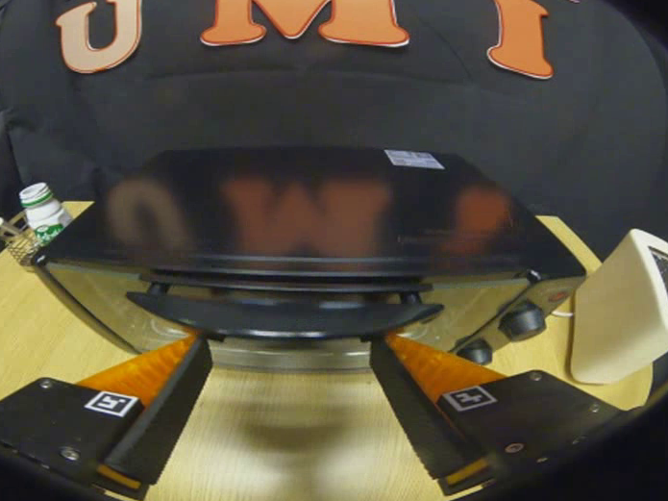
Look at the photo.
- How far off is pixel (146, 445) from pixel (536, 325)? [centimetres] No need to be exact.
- I'd say 22 cm.
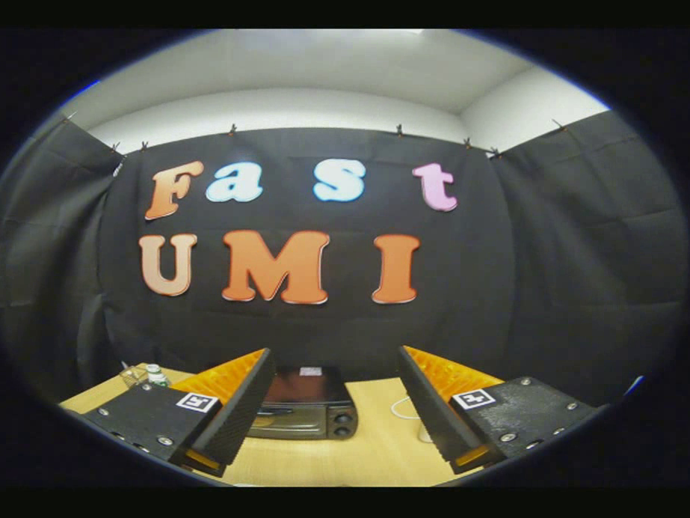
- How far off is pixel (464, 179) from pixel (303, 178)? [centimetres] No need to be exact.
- I'd say 68 cm.
